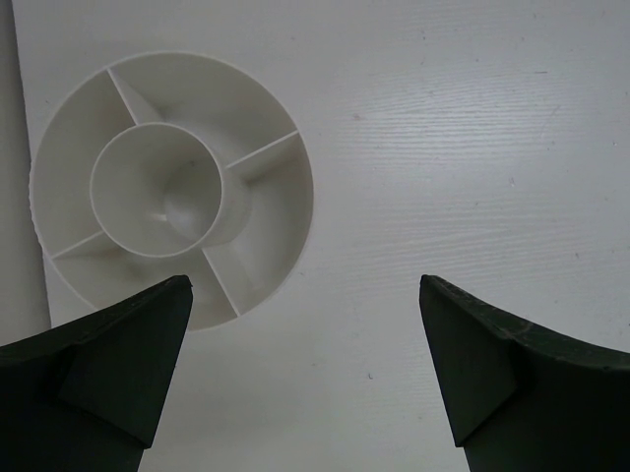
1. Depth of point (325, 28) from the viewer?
29 cm
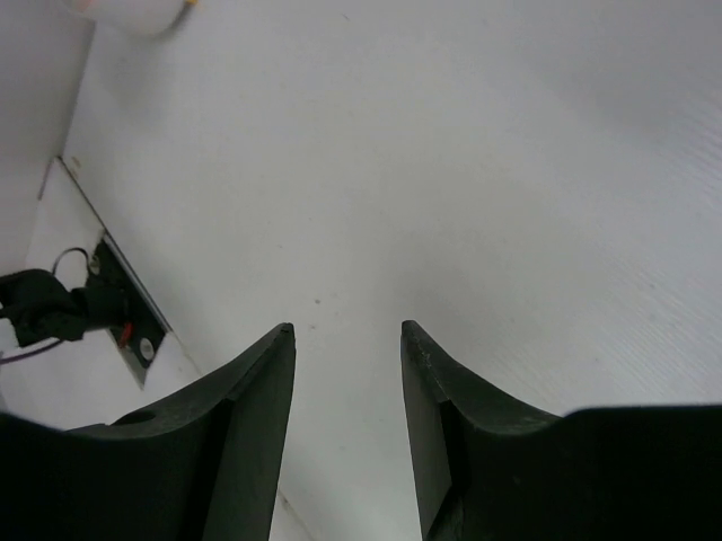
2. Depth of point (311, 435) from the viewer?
45 cm
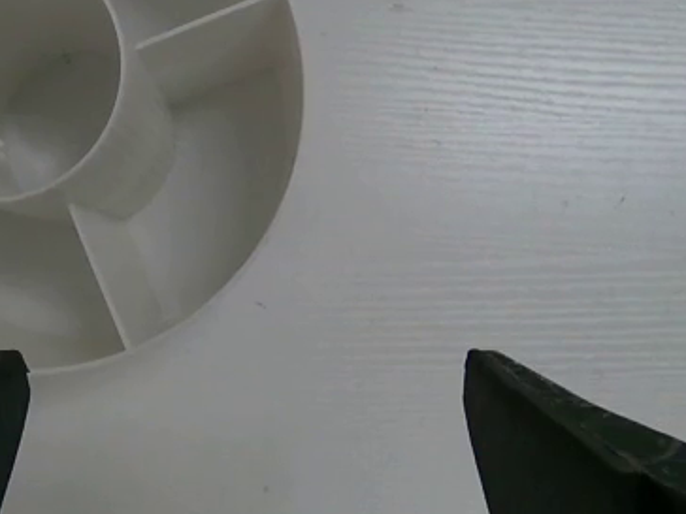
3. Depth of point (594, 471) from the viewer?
9 cm
